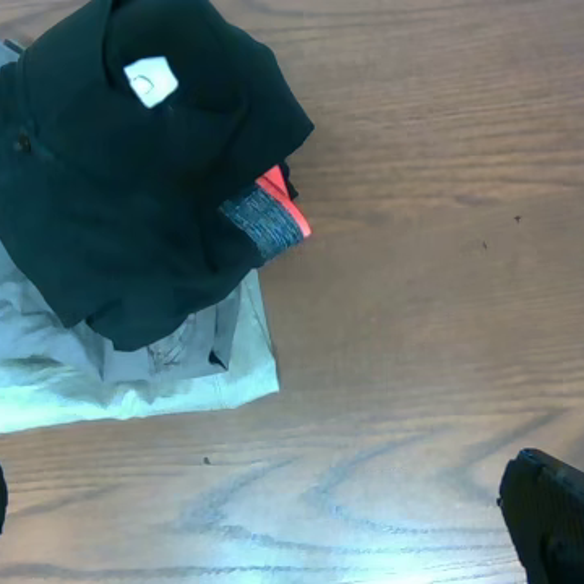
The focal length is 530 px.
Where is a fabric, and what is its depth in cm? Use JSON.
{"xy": [101, 177], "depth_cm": 33.9}
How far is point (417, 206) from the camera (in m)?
0.464
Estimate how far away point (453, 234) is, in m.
0.457
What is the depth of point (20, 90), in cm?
33.7
